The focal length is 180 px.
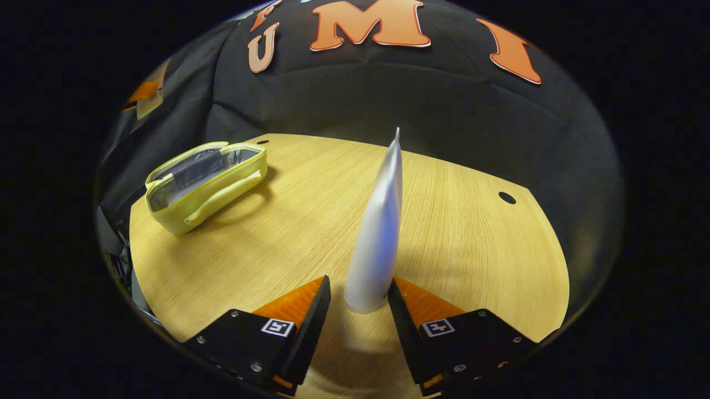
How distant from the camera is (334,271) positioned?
20.0 centimetres

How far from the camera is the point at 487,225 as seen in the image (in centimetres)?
26.8

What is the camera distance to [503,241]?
0.23 m

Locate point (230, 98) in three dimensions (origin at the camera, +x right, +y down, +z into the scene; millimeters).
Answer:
(-667, -641, 589)

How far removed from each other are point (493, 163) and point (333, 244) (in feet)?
1.69

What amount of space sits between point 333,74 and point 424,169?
430mm

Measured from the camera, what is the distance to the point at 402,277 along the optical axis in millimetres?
196

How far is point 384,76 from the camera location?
1.184 ft

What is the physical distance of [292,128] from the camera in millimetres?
638

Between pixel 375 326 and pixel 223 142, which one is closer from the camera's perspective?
pixel 375 326

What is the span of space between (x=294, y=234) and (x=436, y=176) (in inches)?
13.89

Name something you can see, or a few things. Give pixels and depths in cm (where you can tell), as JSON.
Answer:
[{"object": "wooden table", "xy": [454, 222], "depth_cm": 27.5}, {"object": "tube", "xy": [376, 233]}]

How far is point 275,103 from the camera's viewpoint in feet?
1.84

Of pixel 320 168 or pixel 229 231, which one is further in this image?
pixel 320 168

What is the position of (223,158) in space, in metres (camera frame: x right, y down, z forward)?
(-0.371, -0.150, 0.378)

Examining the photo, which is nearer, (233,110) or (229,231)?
(229,231)

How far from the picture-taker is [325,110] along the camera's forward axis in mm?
522
